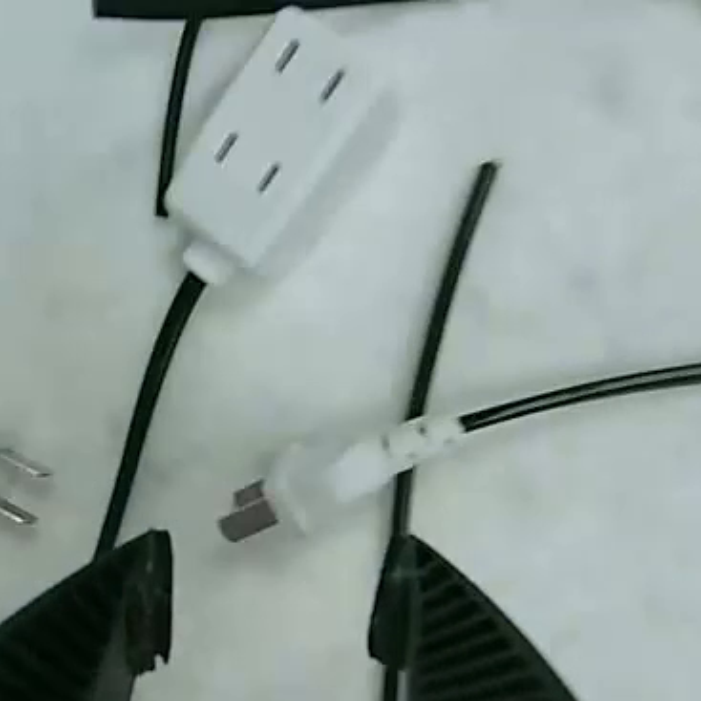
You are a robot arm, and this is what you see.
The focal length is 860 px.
I need the width of the white plug near (304, 109). No need to be exact.
Answer: 3 cm
Please, the length of the white plug near (304, 109)? No need to be exact.
Answer: 6 cm
